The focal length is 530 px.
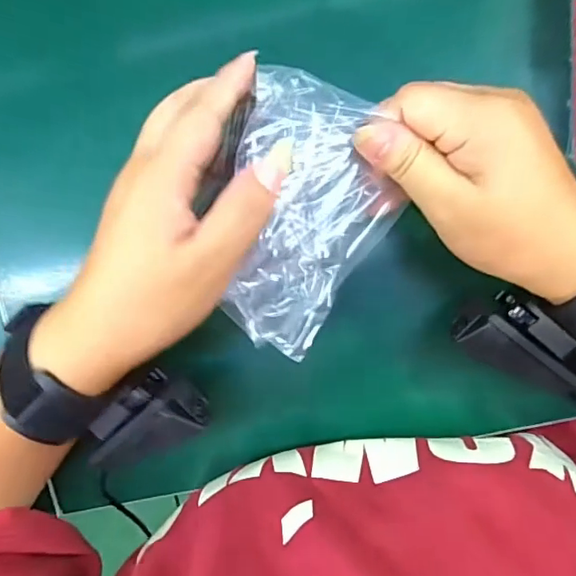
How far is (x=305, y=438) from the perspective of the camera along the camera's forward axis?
1.095 ft

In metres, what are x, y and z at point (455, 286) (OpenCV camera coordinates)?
(0.095, 0.001, 0.296)

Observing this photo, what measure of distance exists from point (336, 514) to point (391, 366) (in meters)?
0.112

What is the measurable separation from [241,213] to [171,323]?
0.173 ft

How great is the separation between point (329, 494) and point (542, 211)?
156 mm

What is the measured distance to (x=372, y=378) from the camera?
0.324 meters

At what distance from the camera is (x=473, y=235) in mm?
217

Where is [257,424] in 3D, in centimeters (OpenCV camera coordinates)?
(-1.9, 8.9, 33.1)

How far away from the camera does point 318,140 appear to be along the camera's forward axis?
0.751ft

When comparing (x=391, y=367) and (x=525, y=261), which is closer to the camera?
(x=525, y=261)

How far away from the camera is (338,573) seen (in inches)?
8.01

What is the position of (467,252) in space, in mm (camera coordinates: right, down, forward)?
(76, -14, 224)

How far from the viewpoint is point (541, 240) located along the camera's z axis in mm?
212

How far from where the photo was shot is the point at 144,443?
0.308 meters

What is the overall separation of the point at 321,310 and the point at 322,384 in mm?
98

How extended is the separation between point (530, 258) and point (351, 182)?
8.2 cm

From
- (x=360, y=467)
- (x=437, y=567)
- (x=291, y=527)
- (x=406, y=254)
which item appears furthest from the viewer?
(x=406, y=254)

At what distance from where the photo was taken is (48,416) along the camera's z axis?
0.226 meters

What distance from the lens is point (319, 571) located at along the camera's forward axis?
0.205 meters

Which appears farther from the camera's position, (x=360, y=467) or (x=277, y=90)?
(x=360, y=467)

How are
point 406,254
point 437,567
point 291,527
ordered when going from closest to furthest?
point 437,567
point 291,527
point 406,254

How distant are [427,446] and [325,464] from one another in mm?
53

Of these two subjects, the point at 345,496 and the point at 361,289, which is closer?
the point at 345,496
